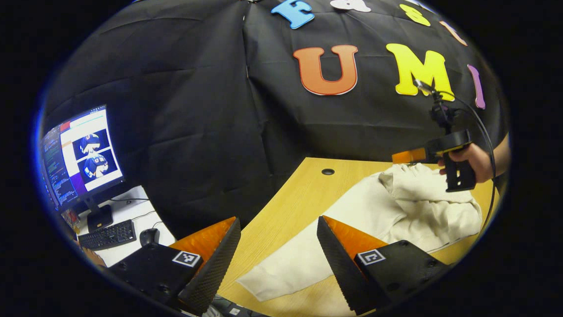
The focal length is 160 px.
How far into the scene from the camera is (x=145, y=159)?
0.49 meters

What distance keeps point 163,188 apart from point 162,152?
18.9 cm

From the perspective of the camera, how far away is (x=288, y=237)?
0.31 metres

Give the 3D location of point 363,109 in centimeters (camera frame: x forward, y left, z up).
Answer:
(58.4, -35.5, 23.6)

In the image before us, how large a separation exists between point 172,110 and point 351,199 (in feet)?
2.50

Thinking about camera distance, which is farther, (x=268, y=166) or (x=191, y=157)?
(x=268, y=166)

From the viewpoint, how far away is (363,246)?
0.265ft

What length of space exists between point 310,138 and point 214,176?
1.693 feet

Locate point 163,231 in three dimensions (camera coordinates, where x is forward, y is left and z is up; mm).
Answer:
(497, 536, -382)

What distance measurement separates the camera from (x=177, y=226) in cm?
62.5

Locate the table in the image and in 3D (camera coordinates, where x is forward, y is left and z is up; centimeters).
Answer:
(292, 196), at (46.6, -3.2, -12.9)

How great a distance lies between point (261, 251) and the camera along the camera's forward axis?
27.3 centimetres

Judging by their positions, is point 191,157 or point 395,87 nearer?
point 395,87

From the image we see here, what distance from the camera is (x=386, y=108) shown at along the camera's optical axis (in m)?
0.53

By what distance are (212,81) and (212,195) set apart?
0.62 metres

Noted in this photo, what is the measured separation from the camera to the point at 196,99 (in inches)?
22.88

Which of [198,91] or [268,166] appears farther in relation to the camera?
[268,166]

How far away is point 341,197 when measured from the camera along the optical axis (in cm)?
39.9
